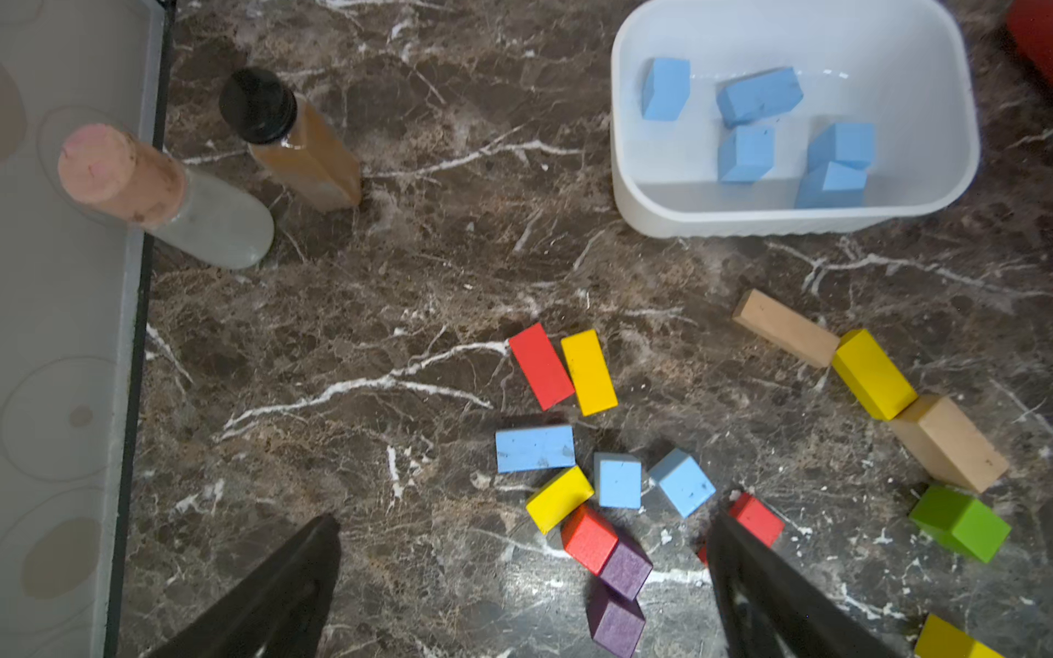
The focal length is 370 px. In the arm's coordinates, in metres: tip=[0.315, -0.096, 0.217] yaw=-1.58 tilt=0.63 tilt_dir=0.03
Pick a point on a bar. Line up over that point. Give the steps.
Bar: at (535, 448)
Going straight down, the gripper lands at: (531, 441)
Gap right in the picture ≈ 0.003 m
Gap up in the picture ≈ -0.006 m
Picture right, in the arm's axes = (cos(yaw), sin(yaw)) = (cos(-1.58), sin(-1.58)) = (-0.009, -1.000)
Picture up, in the arm's axes = (-sin(yaw), cos(yaw)) = (1.000, -0.009)
Move = gap right × picture right + gap up × picture up = 0.003 × (-0.009, -1.000) + (-0.006) × (1.000, -0.009) = (-0.006, -0.003) m
Target = tip + move = (0.315, -0.096) + (-0.006, -0.003) = (0.309, -0.099) m
Distance to move = √((-0.006)² + (-0.003)²) = 0.007 m
Lined up before the move (within 0.02 m)? 0.007 < 0.02, so yes
